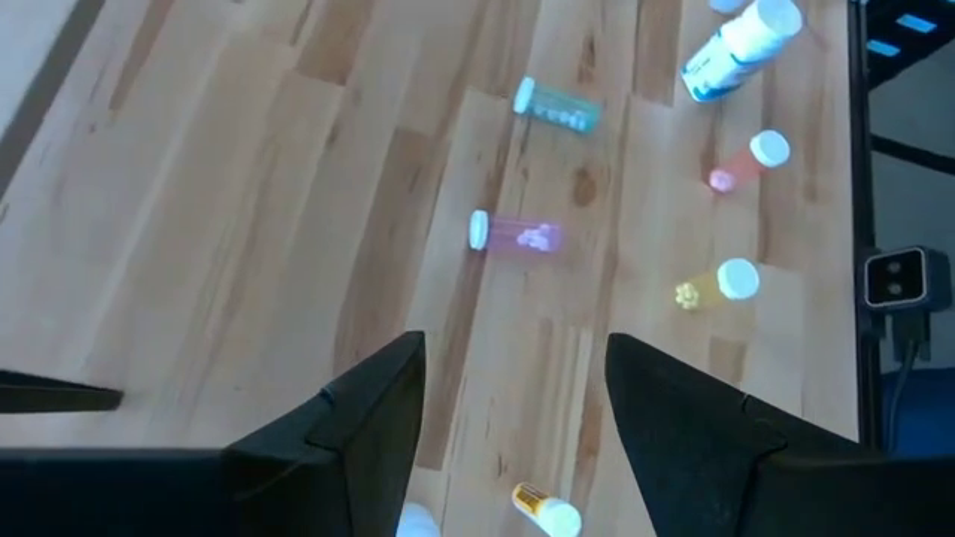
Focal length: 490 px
Q: Hand placement for shoving the white-capped bottle at (754,36) away from the gripper: right or left side of it, from the camera's view?
A: Left
Q: If the pink bottle at (764,155) were slid left in the camera's view with the gripper held still, would the two get closer?
A: Yes
